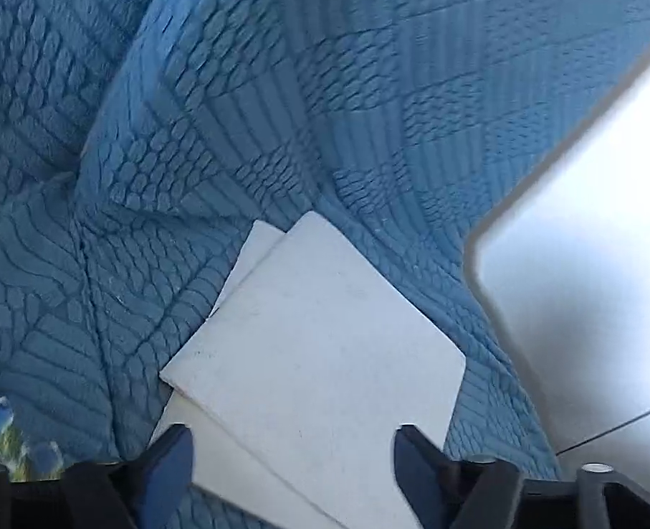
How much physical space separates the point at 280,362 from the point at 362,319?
0.08m

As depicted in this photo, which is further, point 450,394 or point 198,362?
point 450,394

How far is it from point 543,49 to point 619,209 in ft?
0.73

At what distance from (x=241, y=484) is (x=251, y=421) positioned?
35 millimetres

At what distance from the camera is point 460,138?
367 millimetres

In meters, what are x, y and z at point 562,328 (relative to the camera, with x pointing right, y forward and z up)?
(0.247, 0.514, -0.062)

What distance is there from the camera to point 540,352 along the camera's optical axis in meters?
0.53

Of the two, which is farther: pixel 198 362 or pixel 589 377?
pixel 589 377

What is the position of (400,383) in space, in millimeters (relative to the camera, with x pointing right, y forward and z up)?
(50, 347, -78)

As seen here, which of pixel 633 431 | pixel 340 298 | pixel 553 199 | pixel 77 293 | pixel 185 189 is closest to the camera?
pixel 77 293

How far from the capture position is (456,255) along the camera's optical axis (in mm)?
492

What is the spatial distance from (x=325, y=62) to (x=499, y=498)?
0.23 meters

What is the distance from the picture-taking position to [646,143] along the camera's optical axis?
439 millimetres

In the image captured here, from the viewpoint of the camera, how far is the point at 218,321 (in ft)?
0.96

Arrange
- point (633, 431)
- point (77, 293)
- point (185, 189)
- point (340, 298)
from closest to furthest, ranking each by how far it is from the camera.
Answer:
point (77, 293)
point (185, 189)
point (340, 298)
point (633, 431)

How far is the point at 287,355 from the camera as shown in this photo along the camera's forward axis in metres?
0.30

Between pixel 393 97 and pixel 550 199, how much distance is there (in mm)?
289

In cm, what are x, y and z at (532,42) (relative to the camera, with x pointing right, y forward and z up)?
(13.4, 30.7, 14.4)

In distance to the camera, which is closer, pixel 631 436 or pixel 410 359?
pixel 410 359

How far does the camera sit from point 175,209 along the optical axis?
0.29 metres

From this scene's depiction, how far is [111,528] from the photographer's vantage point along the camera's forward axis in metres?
0.07

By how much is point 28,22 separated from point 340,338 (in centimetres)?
25.4

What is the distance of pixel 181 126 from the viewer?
0.804 feet
